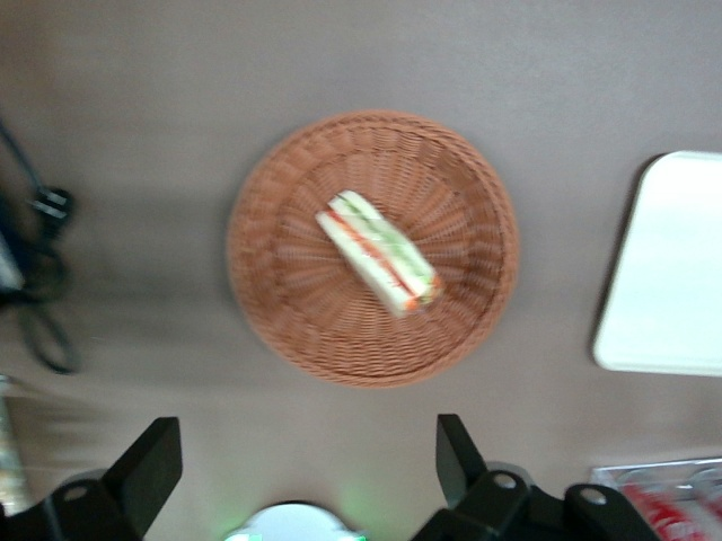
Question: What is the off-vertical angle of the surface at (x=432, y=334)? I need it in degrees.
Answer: 40

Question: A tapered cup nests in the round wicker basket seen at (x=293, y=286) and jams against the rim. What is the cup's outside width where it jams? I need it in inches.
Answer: 10.9

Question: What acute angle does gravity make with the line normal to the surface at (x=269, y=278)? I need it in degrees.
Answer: 52

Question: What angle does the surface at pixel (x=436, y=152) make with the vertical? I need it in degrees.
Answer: 30

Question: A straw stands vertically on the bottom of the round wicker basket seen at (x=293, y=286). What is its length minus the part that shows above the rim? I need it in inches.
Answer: 1.8

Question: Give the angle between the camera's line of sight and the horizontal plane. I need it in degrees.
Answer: 71

